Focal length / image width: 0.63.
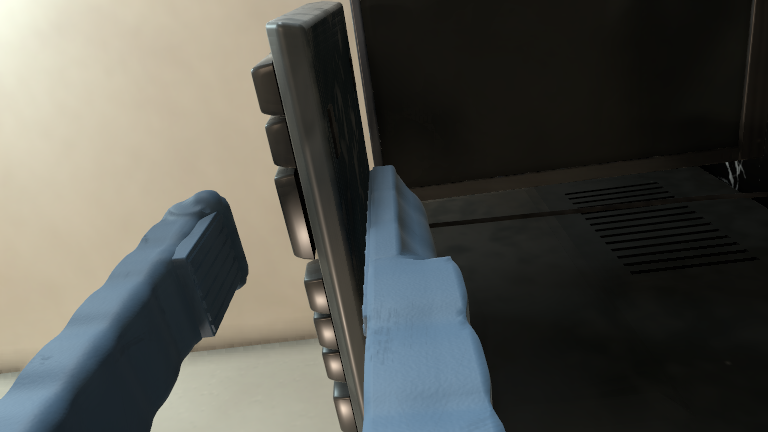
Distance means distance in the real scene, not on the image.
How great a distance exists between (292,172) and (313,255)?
3.7cm

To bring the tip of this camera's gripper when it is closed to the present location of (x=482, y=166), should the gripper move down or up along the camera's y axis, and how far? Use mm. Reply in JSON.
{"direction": "up", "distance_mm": 33}

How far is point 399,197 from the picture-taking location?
165 millimetres

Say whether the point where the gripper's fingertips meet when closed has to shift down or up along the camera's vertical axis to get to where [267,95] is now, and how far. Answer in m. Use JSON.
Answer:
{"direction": "up", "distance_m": 0.038}

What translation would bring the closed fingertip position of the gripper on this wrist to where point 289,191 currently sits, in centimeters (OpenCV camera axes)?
(-3.0, -0.6, -1.6)

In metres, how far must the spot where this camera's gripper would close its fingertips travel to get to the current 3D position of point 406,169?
0.166

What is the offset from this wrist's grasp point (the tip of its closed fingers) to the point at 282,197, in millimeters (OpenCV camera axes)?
(-33, -4, -14)

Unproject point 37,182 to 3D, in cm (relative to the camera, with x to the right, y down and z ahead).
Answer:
(-49.3, -4.8, 69.7)

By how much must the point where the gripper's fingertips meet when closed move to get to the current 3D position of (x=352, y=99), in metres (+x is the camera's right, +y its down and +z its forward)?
(-0.013, -0.060, 0.068)

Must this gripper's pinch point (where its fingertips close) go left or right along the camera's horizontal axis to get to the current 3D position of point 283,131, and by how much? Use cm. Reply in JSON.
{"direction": "left", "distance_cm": 3.1}

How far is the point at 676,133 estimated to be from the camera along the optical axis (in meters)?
0.344

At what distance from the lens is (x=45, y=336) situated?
0.796 meters

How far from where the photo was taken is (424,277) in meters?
0.111

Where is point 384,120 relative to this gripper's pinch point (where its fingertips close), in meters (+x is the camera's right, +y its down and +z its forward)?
(0.004, -0.065, 0.150)

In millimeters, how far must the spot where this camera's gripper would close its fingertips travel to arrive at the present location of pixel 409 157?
165

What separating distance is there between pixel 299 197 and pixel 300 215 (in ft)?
0.053

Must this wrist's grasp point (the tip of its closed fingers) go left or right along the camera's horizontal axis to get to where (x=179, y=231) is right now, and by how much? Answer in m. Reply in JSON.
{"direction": "left", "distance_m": 0.063}

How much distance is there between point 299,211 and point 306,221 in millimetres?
21

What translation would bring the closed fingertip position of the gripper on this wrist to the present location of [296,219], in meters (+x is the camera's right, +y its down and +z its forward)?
(-0.029, 0.004, -0.010)

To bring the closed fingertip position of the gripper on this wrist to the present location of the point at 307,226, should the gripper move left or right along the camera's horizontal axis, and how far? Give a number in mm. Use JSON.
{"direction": "left", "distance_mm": 28}
